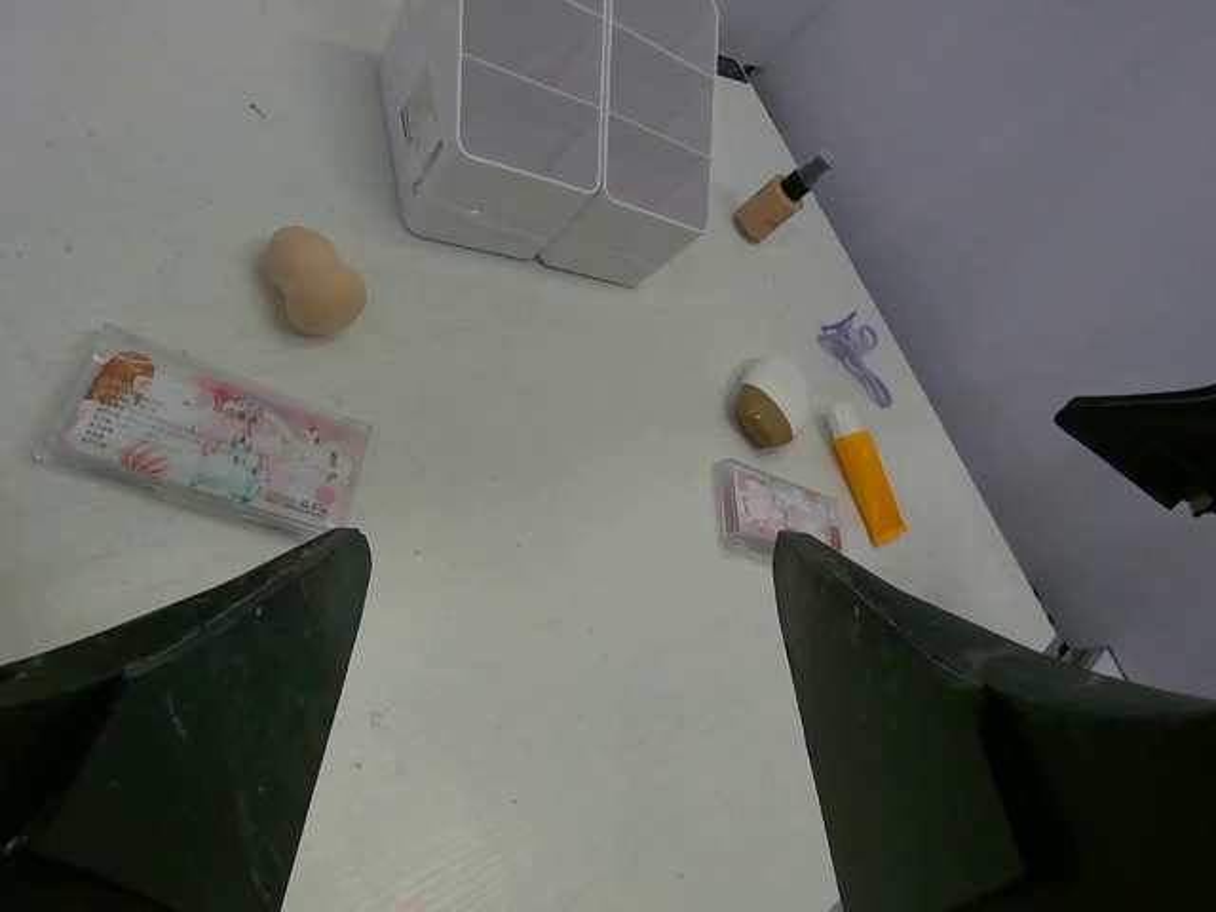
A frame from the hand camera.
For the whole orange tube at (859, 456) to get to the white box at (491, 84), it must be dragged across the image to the left.
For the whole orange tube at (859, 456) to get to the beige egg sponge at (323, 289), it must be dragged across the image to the left.
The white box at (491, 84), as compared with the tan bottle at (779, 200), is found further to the left in the image.
